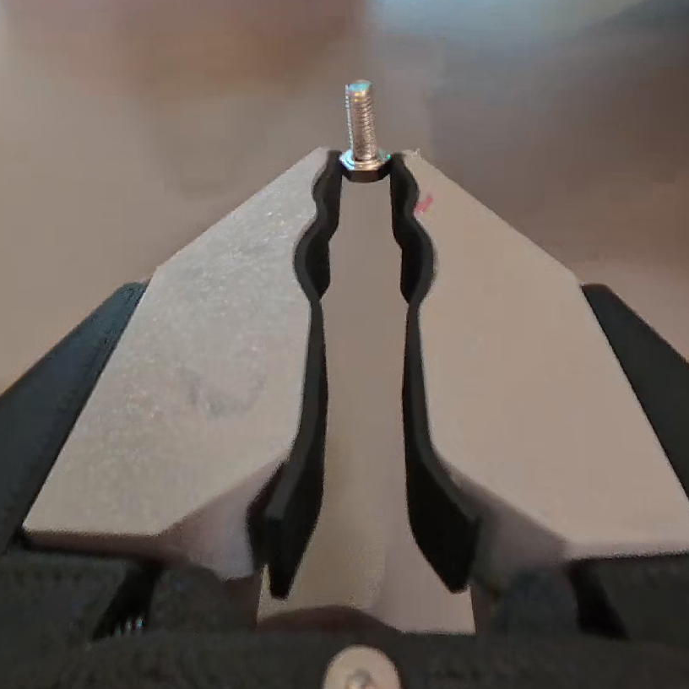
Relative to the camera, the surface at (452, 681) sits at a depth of six centimetres.
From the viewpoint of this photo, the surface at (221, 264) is ten centimetres away.
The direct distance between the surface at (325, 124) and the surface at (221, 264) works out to nineteen centimetres.
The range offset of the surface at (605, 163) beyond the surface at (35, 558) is nineteen centimetres.
